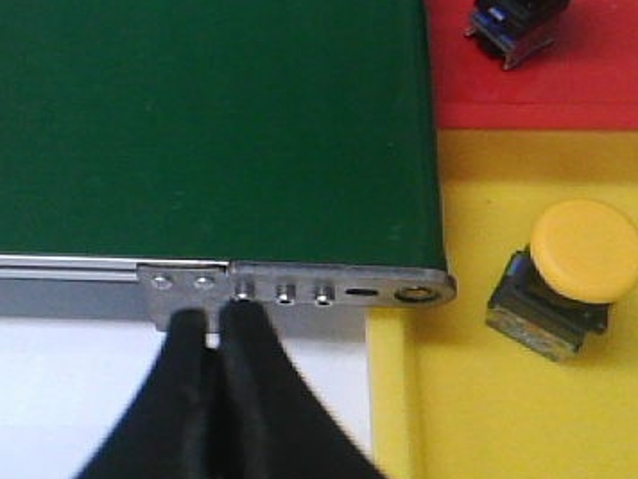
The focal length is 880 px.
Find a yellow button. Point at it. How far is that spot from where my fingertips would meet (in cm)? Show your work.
Where the fingertips would meet: at (231, 377), depth ≈ 11.7 cm
Yellow button: at (586, 250), depth ≈ 30.2 cm
Ahead = object depth - fingertip depth = 30.2 - 11.7 = 18.5 cm
Right of the fingertips ≈ 12.6 cm
Down from the fingertips ≈ 0.7 cm
Total distance = √(ahead² + right² + down²) = √(18.5² + 12.6² + 0.7²) = 22.4 cm
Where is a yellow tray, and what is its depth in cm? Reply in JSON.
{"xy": [628, 461], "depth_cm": 33.9}
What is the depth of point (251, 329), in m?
0.104
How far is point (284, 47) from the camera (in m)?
0.362
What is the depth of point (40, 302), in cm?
38.8
